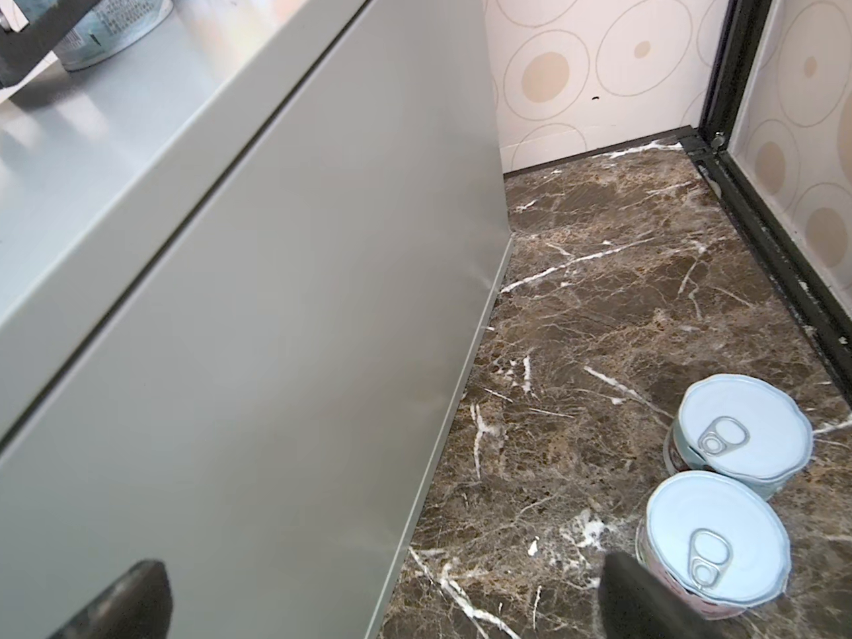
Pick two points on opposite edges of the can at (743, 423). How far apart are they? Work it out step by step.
Real span ~ 7.3 cm
Opposite edges: (730, 476), (755, 378)
Apparent span = sqrt((755 - 730)**2 + (476 - 378)**2) = 101 px
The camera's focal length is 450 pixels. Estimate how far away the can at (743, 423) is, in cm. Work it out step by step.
Depth = focal length * real span / apparent span = 450 * 7.3 / 101 = 32.5 cm
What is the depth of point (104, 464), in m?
0.141
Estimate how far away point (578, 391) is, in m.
0.420
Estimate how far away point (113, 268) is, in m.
0.134
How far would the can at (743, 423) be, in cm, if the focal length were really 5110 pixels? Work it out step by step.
Depth = focal length * real span / apparent span = 5110 * 7.3 / 101 = 369.3 cm
